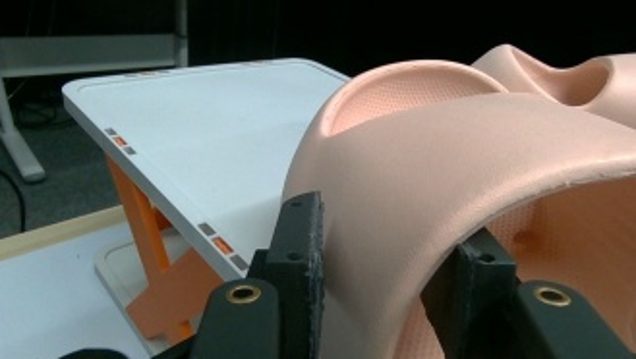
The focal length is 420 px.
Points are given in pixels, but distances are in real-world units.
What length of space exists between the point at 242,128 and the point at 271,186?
2.88 inches

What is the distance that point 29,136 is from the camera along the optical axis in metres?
1.800

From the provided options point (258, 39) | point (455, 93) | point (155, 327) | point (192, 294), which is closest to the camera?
point (455, 93)

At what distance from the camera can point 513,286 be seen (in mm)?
72

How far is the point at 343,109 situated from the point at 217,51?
8.341 feet

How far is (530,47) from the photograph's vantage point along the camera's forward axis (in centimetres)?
122.9

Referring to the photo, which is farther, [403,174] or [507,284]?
[403,174]

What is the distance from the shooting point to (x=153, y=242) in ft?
0.817

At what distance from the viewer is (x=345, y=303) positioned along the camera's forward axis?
0.087 m

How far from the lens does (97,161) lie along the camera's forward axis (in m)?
1.735

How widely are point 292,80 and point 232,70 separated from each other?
0.055 metres

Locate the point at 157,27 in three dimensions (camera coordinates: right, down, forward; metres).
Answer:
(-0.774, -0.733, 2.092)

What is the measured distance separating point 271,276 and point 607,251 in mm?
134

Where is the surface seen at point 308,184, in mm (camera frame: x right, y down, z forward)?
(-3, 2, 137)

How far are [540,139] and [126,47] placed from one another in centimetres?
213.2

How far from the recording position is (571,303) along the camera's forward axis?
66 mm

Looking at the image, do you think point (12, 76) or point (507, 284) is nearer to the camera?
point (507, 284)

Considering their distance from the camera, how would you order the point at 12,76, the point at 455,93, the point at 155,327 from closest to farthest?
the point at 455,93, the point at 155,327, the point at 12,76

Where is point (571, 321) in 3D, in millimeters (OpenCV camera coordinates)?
(39, 22, 61)

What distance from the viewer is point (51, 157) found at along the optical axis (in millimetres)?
1698

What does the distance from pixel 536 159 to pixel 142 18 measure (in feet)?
7.410

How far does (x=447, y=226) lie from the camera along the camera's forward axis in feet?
0.253

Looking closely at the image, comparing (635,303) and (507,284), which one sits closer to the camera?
(507,284)
